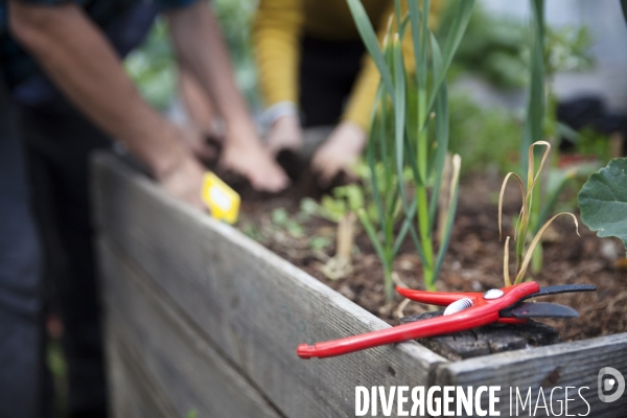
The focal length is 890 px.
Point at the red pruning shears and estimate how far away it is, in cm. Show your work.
Position in the image: (456, 317)
Opposite edges: (297, 350), (596, 287)
Apparent size = sqrt((596 - 297)^2 + (350 - 287)^2) = 306 px
Physical size: about 20.0 cm
Depth = focal length * physical size / apparent size = 890 * 20.0 / 306 = 58.2 cm
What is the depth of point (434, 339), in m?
0.590
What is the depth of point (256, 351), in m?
0.823
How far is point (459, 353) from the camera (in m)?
0.572
